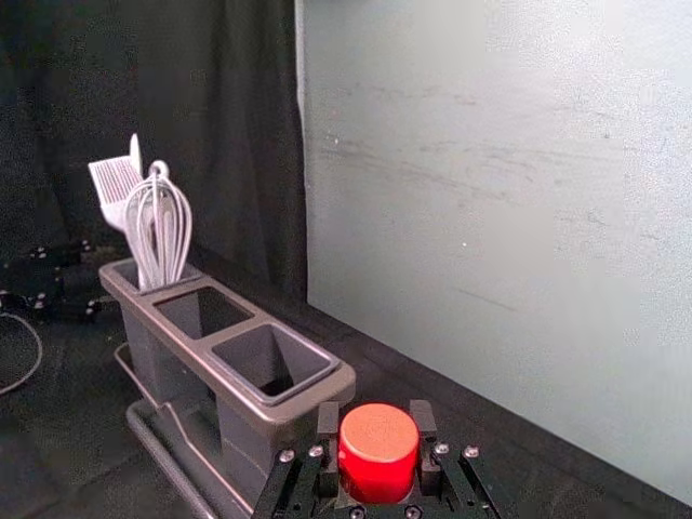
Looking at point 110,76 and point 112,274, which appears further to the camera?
point 110,76

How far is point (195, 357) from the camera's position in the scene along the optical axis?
9.45 inches

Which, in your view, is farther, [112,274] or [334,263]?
[334,263]

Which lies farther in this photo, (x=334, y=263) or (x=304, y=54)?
(x=334, y=263)

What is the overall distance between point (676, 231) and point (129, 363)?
65.1 cm

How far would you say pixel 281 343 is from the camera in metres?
0.270

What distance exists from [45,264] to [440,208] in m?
0.596

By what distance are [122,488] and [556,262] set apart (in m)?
0.624

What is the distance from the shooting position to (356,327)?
40.11 inches

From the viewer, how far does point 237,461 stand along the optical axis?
0.859 ft

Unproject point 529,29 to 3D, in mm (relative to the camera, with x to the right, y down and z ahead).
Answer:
(258, -325, 593)

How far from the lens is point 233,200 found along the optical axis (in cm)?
97.0

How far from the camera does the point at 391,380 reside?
0.471 m

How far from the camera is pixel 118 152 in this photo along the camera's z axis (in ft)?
2.661

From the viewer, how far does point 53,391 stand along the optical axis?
437mm

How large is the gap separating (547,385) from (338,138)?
61.5cm

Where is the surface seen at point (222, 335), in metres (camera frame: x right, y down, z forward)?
(-0.075, 0.046, 0.259)

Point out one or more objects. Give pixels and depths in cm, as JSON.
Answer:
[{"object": "cap", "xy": [378, 448], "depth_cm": 13.6}]
